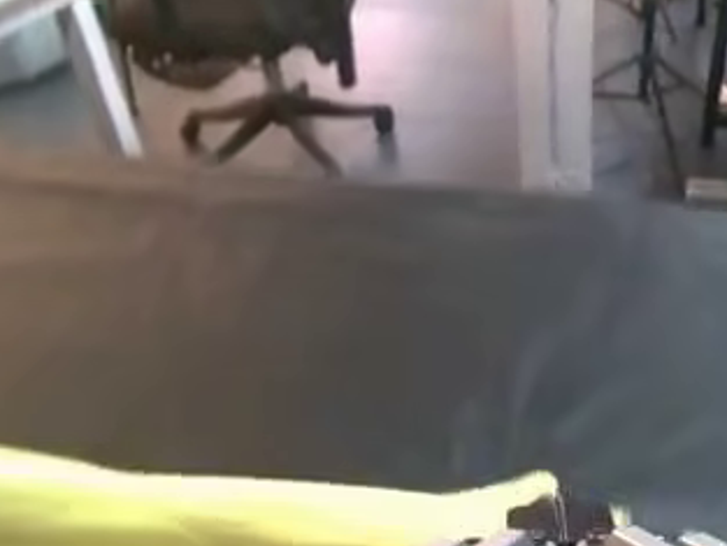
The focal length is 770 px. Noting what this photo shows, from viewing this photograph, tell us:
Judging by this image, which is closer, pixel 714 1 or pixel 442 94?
pixel 442 94

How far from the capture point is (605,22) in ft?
9.990

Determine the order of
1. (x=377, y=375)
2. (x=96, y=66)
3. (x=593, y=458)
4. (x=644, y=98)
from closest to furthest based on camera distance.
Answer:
(x=593, y=458) < (x=377, y=375) < (x=96, y=66) < (x=644, y=98)

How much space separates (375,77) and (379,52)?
0.245m

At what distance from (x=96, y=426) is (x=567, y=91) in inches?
35.42

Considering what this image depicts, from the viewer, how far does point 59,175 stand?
640 mm

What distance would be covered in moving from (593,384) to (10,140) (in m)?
2.522

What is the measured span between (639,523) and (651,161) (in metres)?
1.921

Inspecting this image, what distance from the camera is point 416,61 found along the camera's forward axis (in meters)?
2.886

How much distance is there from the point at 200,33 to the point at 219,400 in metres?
1.661

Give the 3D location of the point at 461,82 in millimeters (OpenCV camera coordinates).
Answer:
(350, -664, 2722)

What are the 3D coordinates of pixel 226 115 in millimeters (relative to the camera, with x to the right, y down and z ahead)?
(-380, -454, 2394)

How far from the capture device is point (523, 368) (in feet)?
1.304

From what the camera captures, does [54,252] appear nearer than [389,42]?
Yes

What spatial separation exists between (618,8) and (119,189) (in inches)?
119.09

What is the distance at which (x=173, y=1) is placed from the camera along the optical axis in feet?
6.369

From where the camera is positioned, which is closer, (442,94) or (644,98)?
(644,98)

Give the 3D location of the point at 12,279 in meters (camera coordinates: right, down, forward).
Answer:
(-0.215, 0.006, 0.532)

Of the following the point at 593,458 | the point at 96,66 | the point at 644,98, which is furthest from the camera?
the point at 644,98

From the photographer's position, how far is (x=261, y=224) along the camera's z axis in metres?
0.547

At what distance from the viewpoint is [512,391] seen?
38.5 centimetres

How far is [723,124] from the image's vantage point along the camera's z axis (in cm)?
207.5

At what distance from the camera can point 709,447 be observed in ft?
1.096
